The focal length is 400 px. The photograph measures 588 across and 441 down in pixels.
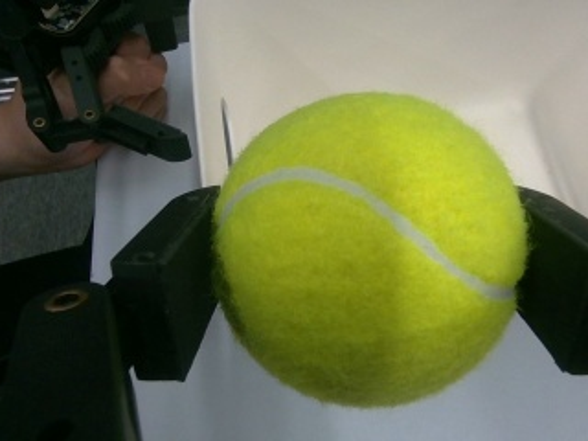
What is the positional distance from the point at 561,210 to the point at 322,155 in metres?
0.06

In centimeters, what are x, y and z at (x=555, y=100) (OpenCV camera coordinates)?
(20.3, -9.3, 29.0)

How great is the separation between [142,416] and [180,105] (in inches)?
9.40

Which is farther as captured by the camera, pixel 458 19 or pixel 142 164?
pixel 142 164

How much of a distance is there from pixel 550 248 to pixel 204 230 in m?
0.07

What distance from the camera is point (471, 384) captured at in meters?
0.25

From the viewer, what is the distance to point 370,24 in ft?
0.83

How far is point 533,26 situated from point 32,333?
0.32m

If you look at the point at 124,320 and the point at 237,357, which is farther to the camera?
the point at 237,357

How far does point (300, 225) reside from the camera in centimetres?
7.4

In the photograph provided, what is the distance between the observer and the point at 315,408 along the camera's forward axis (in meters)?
0.25

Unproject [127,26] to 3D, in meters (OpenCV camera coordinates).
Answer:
(-0.098, -0.115, 0.245)

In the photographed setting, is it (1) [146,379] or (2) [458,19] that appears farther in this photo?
(2) [458,19]

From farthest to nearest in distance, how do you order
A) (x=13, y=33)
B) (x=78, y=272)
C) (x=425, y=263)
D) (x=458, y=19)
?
(x=78, y=272) > (x=458, y=19) > (x=13, y=33) > (x=425, y=263)

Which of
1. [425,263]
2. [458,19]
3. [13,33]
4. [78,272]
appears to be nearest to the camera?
[425,263]

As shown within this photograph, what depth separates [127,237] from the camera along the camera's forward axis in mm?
308

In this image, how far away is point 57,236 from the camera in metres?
1.08

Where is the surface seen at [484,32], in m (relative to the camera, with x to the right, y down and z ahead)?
(0.132, -0.131, 0.265)

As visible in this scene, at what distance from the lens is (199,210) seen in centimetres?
9.2

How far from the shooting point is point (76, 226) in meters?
1.08

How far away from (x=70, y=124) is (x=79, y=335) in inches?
6.96

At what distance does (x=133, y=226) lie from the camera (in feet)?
1.02

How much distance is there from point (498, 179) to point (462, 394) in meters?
0.22
